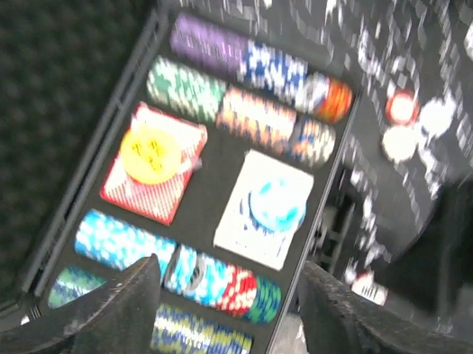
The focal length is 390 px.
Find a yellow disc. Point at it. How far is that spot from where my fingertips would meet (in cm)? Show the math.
Where the fingertips would meet: at (226, 266), depth ≈ 14.9 cm
Yellow disc: at (150, 150), depth ≈ 32.8 cm
Ahead = object depth - fingertip depth = 32.8 - 14.9 = 17.9 cm
Right of the fingertips ≈ -6.6 cm
Down from the fingertips ≈ -7.6 cm
Straight-line distance = sqrt(ahead^2 + right^2 + down^2) = sqrt(17.9^2 + (-6.6)^2 + (-7.6)^2) = 20.5 cm
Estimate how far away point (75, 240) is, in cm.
33.2
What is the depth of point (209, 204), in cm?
35.1
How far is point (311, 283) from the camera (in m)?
0.122
